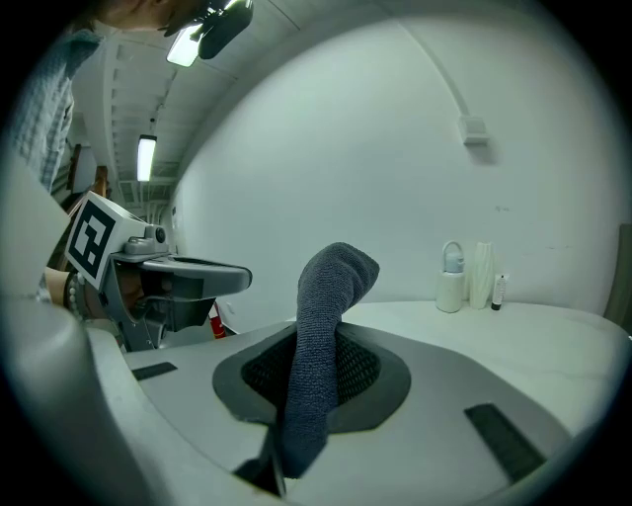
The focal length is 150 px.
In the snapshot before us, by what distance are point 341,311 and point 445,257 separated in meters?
0.454

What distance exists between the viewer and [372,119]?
1.439ft

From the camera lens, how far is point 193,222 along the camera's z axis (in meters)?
1.537

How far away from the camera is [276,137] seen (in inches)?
26.66

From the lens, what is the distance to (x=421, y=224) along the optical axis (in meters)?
0.436

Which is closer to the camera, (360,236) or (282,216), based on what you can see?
(360,236)

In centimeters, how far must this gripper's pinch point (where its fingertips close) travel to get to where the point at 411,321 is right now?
42.6

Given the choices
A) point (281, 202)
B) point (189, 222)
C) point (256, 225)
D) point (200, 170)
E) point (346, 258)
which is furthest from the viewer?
point (189, 222)

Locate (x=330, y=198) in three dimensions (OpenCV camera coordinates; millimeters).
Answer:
(59, -217, 595)

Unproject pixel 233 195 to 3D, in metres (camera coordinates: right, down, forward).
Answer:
(-0.591, -0.397, 0.953)

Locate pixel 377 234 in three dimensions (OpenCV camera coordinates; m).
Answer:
(0.226, -0.058, 0.521)

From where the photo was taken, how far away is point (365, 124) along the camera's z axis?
1.498 feet

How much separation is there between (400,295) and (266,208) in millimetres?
780

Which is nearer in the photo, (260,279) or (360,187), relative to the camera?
(360,187)

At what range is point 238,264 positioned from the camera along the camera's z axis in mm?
1052

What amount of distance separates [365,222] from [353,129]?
0.379 m

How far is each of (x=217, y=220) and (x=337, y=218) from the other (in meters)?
1.089

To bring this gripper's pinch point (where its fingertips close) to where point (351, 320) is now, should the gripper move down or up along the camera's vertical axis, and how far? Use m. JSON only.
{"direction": "down", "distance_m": 0.170}

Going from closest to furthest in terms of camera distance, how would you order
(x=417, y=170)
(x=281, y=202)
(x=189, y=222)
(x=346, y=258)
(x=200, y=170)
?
(x=346, y=258) → (x=417, y=170) → (x=281, y=202) → (x=200, y=170) → (x=189, y=222)

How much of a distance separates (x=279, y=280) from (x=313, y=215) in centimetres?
41.9

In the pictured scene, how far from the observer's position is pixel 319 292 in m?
0.097

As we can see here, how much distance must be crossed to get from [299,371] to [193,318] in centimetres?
14.7

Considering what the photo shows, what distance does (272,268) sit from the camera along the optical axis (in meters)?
0.851

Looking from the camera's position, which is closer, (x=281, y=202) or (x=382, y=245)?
(x=382, y=245)

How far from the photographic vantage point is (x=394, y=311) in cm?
44.2

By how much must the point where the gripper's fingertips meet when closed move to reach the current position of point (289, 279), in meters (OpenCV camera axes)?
(-0.135, 0.102, 0.682)

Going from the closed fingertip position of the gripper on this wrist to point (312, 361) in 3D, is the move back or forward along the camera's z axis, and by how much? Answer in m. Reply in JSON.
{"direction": "back", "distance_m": 0.029}
